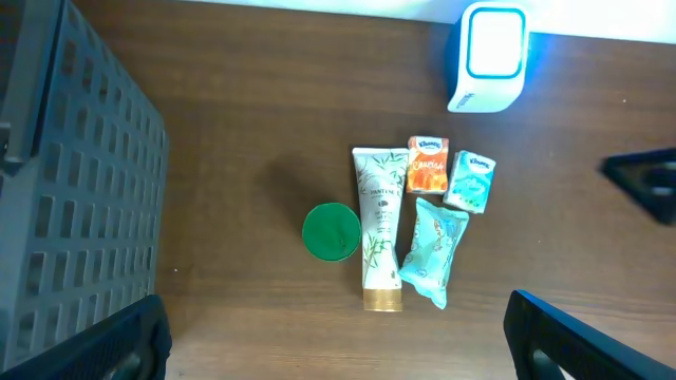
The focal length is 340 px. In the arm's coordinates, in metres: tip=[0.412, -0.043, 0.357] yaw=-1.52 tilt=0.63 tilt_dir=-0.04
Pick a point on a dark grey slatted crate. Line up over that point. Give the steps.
Dark grey slatted crate: at (63, 201)
Where the gripper would land: (320, 263)
Error right in the picture: about -0.188 m
Error up in the picture: about 0.050 m
Picture right, in the arm's axes = (cos(yaw), sin(yaw)) = (cos(-1.52), sin(-1.52)) = (0.051, -0.999)
Picture up, in the arm's axes = (-sin(yaw), cos(yaw)) = (0.999, 0.051)
Move = error right * picture right + error up * picture up = -0.188 * (0.051, -0.999) + 0.050 * (0.999, 0.051) = (0.040, 0.190) m
Goal = tip + move = (0.412, -0.043) + (0.040, 0.190) = (0.452, 0.147) m
Distance to move = sqrt(0.040^2 + 0.190^2) = 0.194 m
Already lined up (within 0.02 m)? 0.194 >= 0.02, so no
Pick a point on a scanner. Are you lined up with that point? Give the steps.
Scanner: at (486, 56)
Where the gripper would land: (320, 263)
Error right in the picture: about 0.206 m
Error up in the picture: about 0.264 m
Picture right, in the arm's axes = (cos(yaw), sin(yaw)) = (cos(-1.52), sin(-1.52)) = (0.051, -0.999)
Picture up, in the arm's axes = (-sin(yaw), cos(yaw)) = (0.999, 0.051)
Move = error right * picture right + error up * picture up = 0.206 * (0.051, -0.999) + 0.264 * (0.999, 0.051) = (0.274, -0.192) m
Goal = tip + move = (0.412, -0.043) + (0.274, -0.192) = (0.686, -0.235) m
Distance to move = sqrt(0.274^2 + (-0.192)^2) = 0.335 m
Lined up (within 0.02 m)? 0.335 >= 0.02, so no
